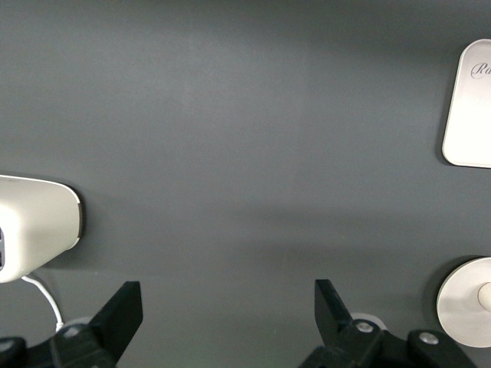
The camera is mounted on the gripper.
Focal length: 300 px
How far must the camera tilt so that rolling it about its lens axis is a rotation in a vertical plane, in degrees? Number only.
80

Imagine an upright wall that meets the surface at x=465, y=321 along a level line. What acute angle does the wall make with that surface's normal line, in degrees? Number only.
9

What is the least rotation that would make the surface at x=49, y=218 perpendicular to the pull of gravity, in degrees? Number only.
85

